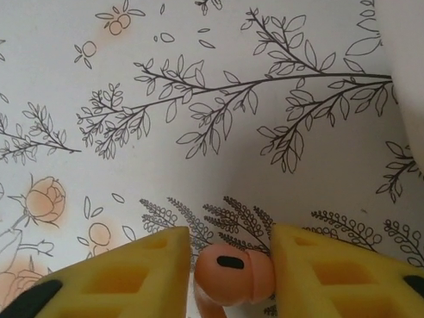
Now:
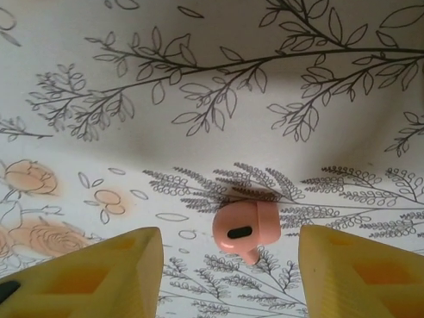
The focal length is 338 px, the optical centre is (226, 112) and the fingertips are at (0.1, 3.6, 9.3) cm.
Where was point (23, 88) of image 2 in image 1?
[79, 103]
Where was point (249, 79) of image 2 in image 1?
[243, 100]
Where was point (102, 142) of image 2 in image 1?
[115, 161]
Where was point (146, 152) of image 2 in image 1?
[148, 175]
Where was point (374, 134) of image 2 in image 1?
[361, 169]
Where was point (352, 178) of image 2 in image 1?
[346, 232]
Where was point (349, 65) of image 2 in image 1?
[325, 88]
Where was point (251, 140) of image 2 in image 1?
[241, 167]
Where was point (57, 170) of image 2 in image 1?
[70, 191]
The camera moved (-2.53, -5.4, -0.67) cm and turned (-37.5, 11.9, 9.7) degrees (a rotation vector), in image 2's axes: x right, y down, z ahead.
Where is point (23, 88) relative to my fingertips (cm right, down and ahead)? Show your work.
In image 1: (79, 103)
Lens distortion: small
Corrected for the turn = (79, 103) rotated by (37.5, -11.9, -9.7) degrees = (-97, -135)
Shift in y = -135 - 88 = -223 px
Pixels from centre = -135 - 112 = -247 px
Depth = (focal length × move down - pixels from centre × move ahead) / shift = (338 × (-5.4) - (-247) × (-0.67)) / (-223) = (-1825.2 - 165.49) / (-223) = -1990.69 / (-223) = 8.9 cm
Right of the camera = (x - centre x) × depth / focal length = (23 - 226) × 8.9 / 338 = -5.3 cm
Down from the camera = (y - centre y) × depth / focal length = (88 - 112) × 8.9 / 338 = -0.6 cm
From the fingertips = (right, down, depth) - fingertips = (-5.3, -0.6, 8.9) - (0.1, 3.6, 9.3) = (-5.4, -4.2, -0.4) cm
Between the fingers? no
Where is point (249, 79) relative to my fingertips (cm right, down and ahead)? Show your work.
In image 1: (243, 100)
Lens distortion: small
Corrected for the turn = (243, 100) rotated by (37.5, -11.9, -9.7) degrees = (138, -166)
Shift in y = -166 - 79 = -245 px
Pixels from centre = -166 - 112 = -278 px
Depth = (focal length × move down - pixels from centre × move ahead) / shift = (338 × (-5.4) - (-278) × (-0.67)) / (-245) = (-1825.2 - 186.26) / (-245) = -2011.46 / (-245) = 8.2 cm
Right of the camera = (x - centre x) × depth / focal length = (249 - 226) × 8.2 / 338 = 0.6 cm
Down from the camera = (y - centre y) × depth / focal length = (79 - 112) × 8.2 / 338 = -0.8 cm
From the fingertips = (right, down, depth) - fingertips = (0.6, -0.8, 8.2) - (0.1, 3.6, 9.3) = (0.5, -4.4, -1.1) cm
Between the fingers? no
